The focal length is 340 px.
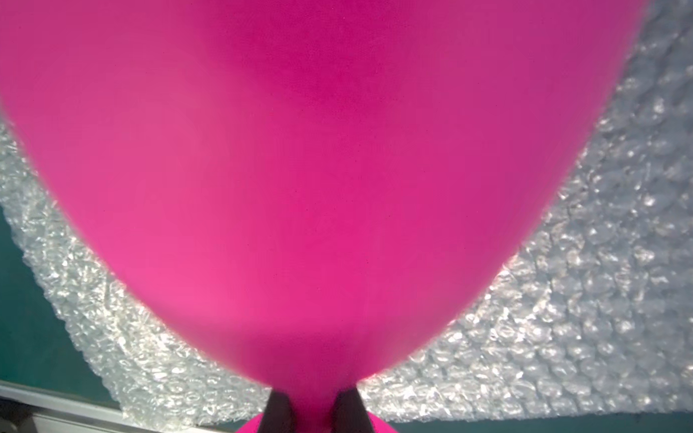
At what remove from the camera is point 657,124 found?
0.371 feet

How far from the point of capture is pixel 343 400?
8.1 cm

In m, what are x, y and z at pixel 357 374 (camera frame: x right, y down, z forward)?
(0.002, 0.038, 0.090)

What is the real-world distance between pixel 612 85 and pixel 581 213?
3.8 centimetres

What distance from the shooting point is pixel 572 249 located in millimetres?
129

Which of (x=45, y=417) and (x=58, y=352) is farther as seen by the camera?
(x=45, y=417)

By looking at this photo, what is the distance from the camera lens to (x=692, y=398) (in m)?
0.153

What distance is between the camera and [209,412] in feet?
0.562

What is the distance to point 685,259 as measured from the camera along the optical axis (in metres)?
0.128

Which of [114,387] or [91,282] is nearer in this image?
[91,282]

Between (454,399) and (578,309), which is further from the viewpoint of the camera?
(454,399)

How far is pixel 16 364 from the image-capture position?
0.171m

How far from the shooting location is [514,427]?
0.165 meters

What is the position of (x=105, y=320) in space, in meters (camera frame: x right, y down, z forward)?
(-0.118, 0.047, 0.151)

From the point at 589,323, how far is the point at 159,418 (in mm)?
207

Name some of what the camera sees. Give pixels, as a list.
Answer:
- goblet (293, 123)

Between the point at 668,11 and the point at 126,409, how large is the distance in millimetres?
270

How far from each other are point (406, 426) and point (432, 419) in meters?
0.013
